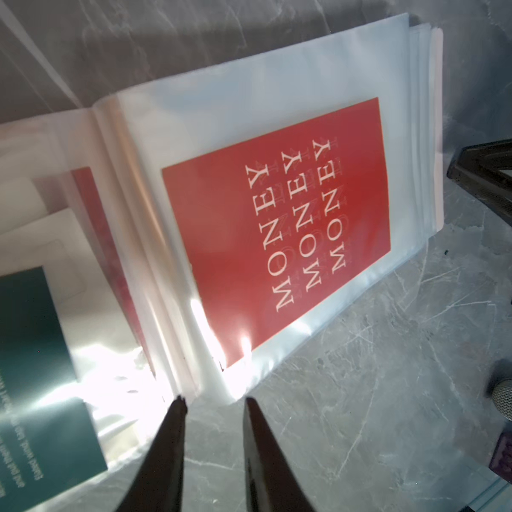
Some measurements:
I'm trying to aim at the red card at (280, 203) — tell me the sideways and up/down shift. Round it.
Answer:
3 cm right; 4 cm up
Would the red card at (280, 203) remain out ahead of the end effector after it moves 4 cm forward?
Answer:
yes
